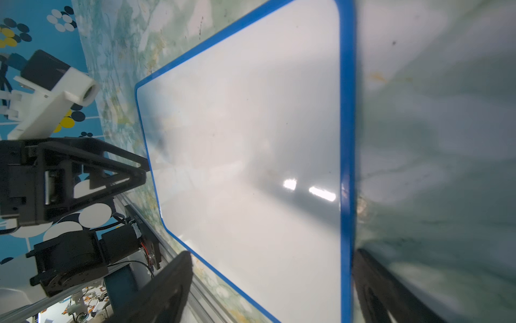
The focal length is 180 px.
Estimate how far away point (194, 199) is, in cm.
19.7
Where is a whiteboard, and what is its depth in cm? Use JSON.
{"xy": [246, 109], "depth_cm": 12.4}
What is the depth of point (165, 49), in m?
0.17
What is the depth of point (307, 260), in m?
0.12
